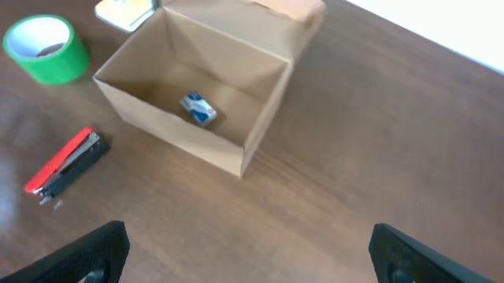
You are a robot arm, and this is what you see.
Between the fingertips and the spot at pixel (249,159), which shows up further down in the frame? In the frame, the fingertips appear further down.
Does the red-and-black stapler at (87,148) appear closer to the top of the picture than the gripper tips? Yes.
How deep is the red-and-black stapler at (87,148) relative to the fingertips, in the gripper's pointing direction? The red-and-black stapler at (87,148) is 9.0 inches ahead.
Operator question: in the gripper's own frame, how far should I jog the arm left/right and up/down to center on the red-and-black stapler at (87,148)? Go 8.5 inches left and 3.0 inches down.
